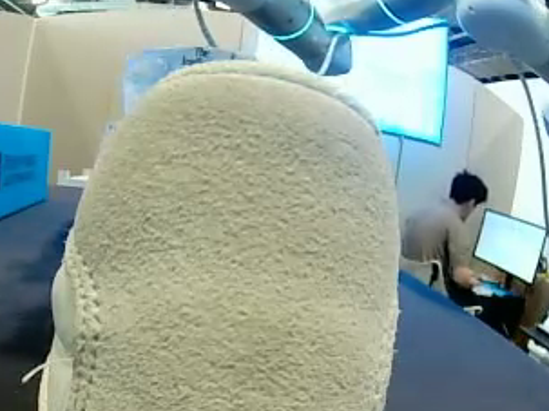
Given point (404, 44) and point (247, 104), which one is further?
point (404, 44)

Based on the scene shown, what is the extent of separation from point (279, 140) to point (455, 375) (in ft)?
0.891

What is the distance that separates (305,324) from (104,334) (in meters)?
0.034

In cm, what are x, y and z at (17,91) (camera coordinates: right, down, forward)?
(-171.5, -93.1, 220.6)

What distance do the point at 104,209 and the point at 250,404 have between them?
43 mm

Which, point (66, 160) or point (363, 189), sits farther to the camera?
point (66, 160)

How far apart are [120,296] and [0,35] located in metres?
2.913

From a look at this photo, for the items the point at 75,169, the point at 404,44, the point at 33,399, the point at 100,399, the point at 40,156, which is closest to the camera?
the point at 100,399

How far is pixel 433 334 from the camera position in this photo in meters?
0.340

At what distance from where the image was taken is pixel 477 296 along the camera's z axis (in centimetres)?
192.4

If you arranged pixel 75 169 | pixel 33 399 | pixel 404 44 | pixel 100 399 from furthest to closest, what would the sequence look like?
pixel 75 169, pixel 404 44, pixel 33 399, pixel 100 399

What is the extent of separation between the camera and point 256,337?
0.198ft

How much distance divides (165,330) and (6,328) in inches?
7.50

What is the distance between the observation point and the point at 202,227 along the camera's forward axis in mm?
64

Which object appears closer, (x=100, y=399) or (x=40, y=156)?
(x=100, y=399)

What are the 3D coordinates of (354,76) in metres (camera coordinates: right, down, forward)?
(0.423, -0.660, 1.853)

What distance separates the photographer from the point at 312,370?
0.062 metres

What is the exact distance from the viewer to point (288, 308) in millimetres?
63

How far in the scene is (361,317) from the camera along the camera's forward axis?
6.8 cm

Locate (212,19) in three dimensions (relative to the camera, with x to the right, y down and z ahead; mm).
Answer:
(-320, -1243, 2295)

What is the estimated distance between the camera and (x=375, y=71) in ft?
5.914

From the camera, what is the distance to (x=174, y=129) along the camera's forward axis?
0.218 feet

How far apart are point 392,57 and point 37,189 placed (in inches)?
67.30
